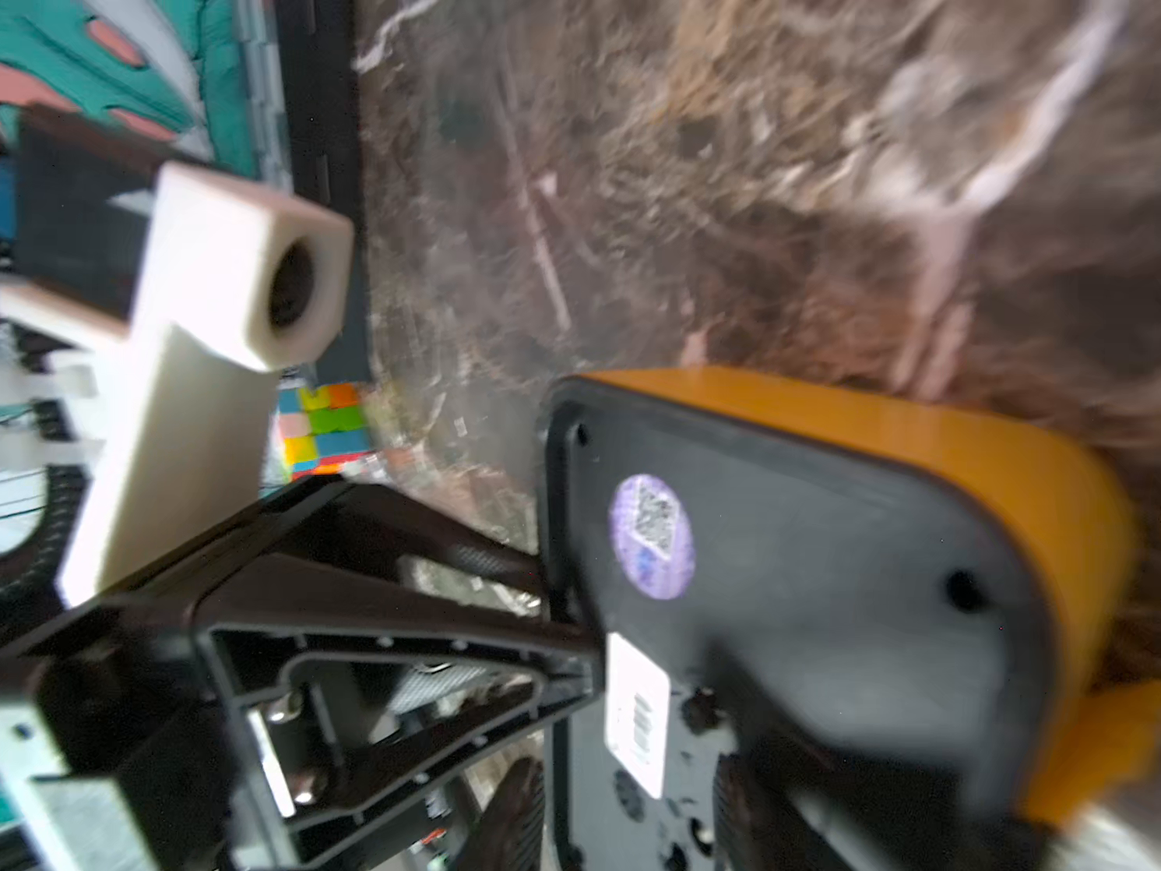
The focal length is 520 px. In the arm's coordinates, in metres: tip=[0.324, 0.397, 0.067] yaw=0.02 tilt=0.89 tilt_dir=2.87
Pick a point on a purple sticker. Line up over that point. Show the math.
Purple sticker: pixel (649, 520)
Where the gripper would land: (686, 739)
Error right in the image ≈ -0.008 m
Error up in the image ≈ 0.041 m
Image right, in the arm's axes = (cos(yaw), sin(yaw)) = (cos(0.02), sin(0.02)) = (1.000, 0.020)
Image up, in the arm's axes = (-sin(yaw), cos(yaw)) = (-0.020, 1.000)
Move = error right × image right + error up × image up = -0.008 × (1.000, 0.020) + 0.041 × (-0.020, 1.000) = (-0.009, 0.041) m
New position = tip + move = (0.324, 0.397) + (-0.009, 0.041) = (0.315, 0.438) m
Distance to move = √((-0.009)² + 0.041²) = 0.042 m
Lined up before the move (within 0.02 m)? 0.042 ≥ 0.02, so no
